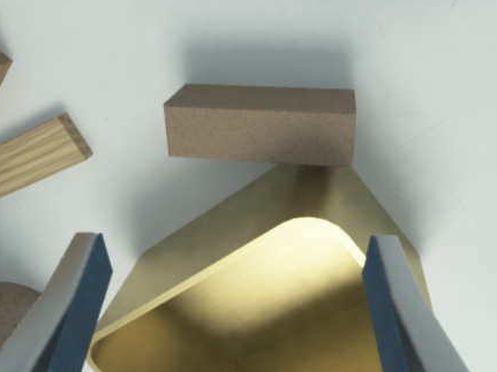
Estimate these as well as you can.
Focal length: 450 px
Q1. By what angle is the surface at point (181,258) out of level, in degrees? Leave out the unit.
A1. 90

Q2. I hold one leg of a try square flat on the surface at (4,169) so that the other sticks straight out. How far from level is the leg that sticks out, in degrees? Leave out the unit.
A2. 90

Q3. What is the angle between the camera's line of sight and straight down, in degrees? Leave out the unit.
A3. 31

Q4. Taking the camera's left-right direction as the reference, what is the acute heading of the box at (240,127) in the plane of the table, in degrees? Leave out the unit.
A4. 2

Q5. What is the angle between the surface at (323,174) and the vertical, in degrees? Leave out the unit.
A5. 0

